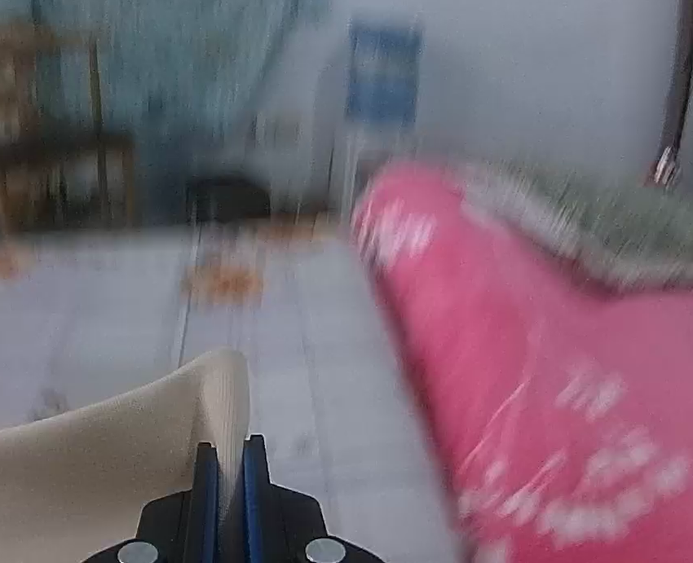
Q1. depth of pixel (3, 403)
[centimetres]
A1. I'd estimate 29cm.

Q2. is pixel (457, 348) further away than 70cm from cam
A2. no

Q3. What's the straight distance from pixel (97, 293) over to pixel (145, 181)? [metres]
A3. Around 1.32m.

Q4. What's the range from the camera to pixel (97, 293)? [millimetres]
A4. It's 434mm away.

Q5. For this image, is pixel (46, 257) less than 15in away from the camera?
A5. no

